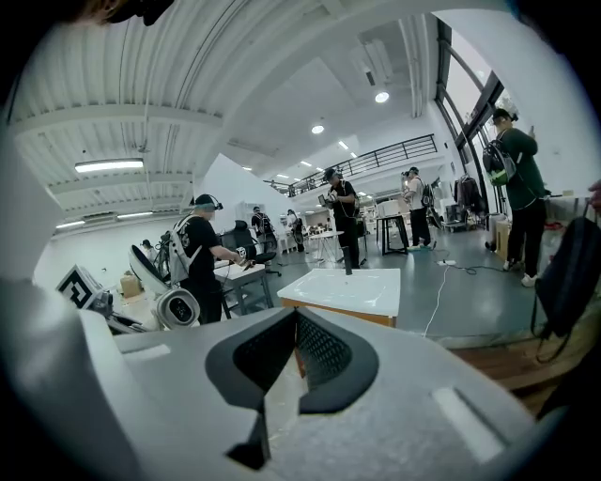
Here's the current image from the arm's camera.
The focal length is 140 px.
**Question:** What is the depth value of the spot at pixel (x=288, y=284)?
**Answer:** Around 208.2 cm.

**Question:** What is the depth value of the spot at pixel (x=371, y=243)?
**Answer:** Around 369.4 cm.

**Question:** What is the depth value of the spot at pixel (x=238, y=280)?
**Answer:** Around 126.8 cm.

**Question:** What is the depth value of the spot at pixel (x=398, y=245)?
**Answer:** Around 289.1 cm.

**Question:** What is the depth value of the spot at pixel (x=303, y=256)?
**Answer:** Around 394.9 cm.

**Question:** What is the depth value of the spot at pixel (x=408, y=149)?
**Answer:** Around 417.4 cm.

